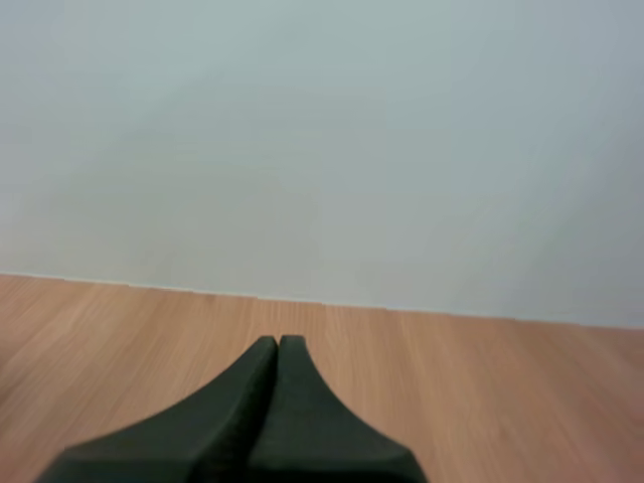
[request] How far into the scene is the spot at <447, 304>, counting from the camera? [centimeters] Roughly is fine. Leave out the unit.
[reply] 45
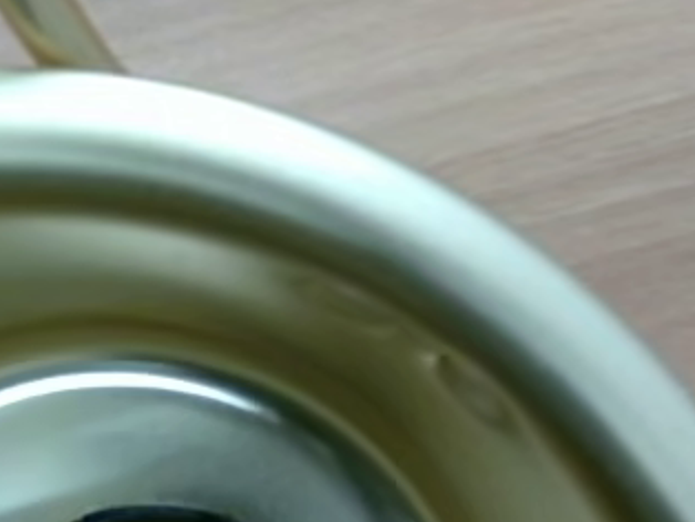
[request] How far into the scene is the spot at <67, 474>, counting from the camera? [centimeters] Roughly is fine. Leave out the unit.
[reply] 14
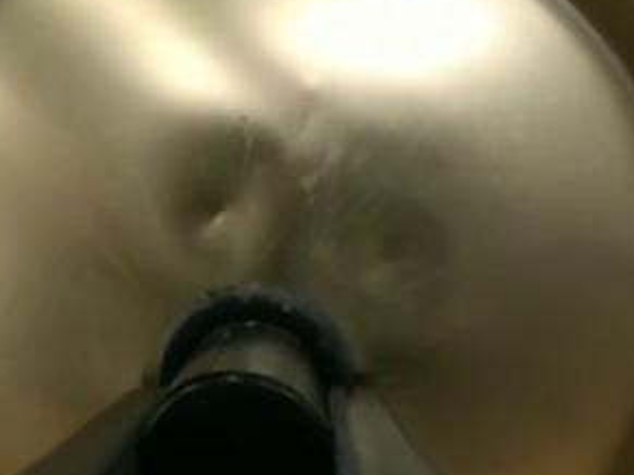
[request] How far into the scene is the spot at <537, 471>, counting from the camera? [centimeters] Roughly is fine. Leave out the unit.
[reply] 16
